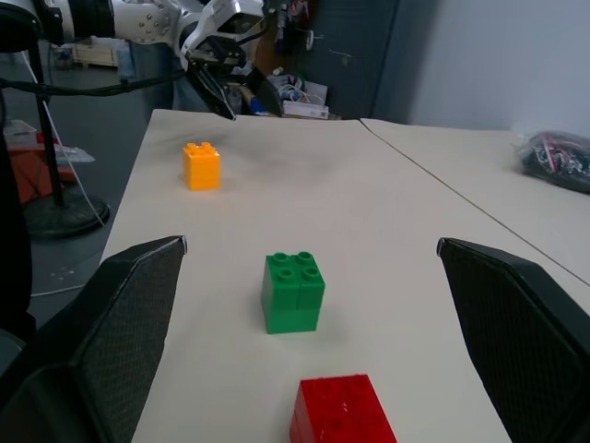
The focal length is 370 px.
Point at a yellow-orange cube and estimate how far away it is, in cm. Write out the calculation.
Location: (201, 159)
Opposite edges: (201, 145), (201, 189)
Span in the image = 189 - 145 = 44 px
Physical span ≈ 4.4 cm
Distance = focal length × physical span / span in the image = 370 × 4.4 / 44 = 37.0 cm
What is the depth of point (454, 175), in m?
0.520
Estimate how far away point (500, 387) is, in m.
0.073
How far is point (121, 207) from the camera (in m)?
0.325
